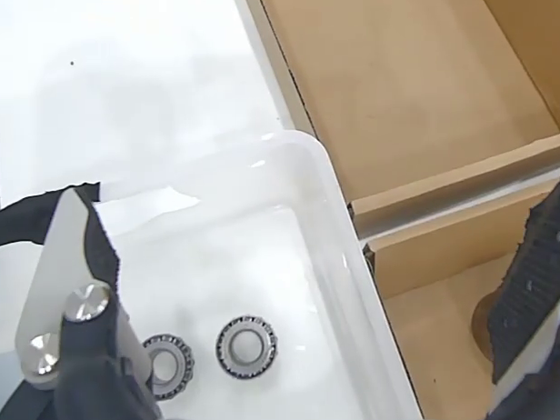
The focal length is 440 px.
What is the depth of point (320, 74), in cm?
34.4
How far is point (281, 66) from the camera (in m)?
0.291
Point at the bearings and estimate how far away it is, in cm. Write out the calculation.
Pixel: (246, 345)
Edges: (246, 315), (246, 380)
Size in pixels = 380 − 315 = 65 px
True size ≈ 3.8 cm
Distance = focal length × true size ÷ size in pixels = 440 × 3.8 ÷ 65 = 25.7 cm
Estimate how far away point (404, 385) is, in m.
0.191
